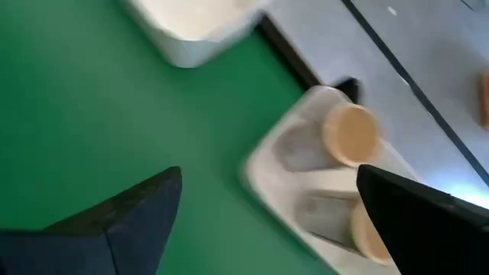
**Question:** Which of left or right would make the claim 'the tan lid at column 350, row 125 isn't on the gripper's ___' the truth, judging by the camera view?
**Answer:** left

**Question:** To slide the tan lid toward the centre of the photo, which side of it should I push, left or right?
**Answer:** right

